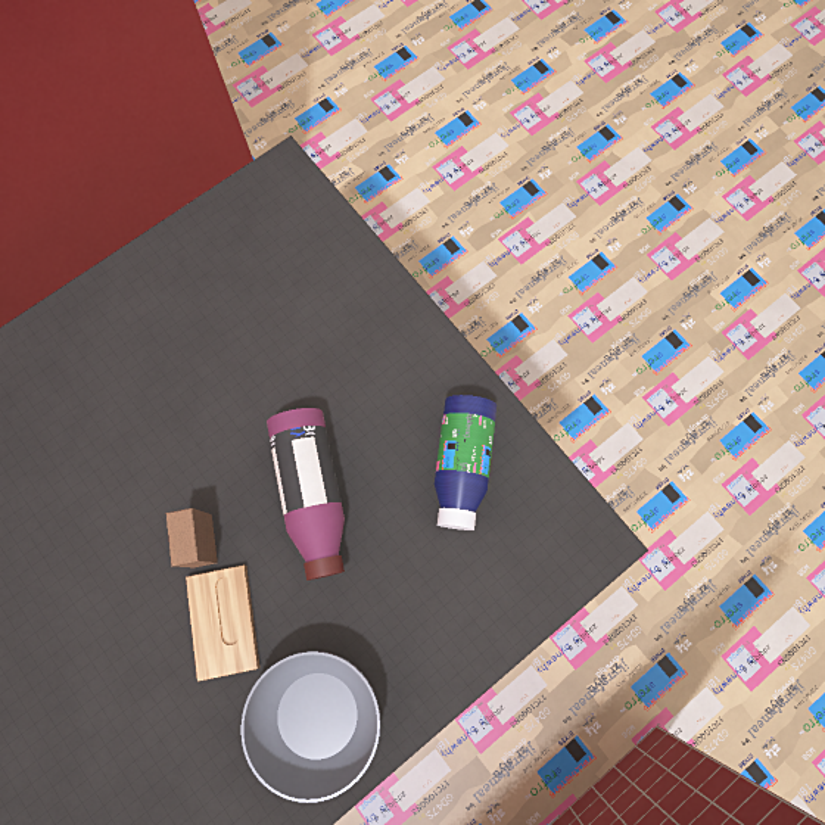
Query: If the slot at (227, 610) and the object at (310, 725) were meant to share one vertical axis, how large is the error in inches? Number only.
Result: 4.2
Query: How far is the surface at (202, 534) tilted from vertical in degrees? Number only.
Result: 0
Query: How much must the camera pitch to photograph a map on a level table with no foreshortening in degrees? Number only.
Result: 14
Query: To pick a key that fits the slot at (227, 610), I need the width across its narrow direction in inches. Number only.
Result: 0.6
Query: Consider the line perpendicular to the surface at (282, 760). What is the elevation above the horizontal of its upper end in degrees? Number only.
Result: 41
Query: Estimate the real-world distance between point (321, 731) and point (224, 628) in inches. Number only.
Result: 4.3
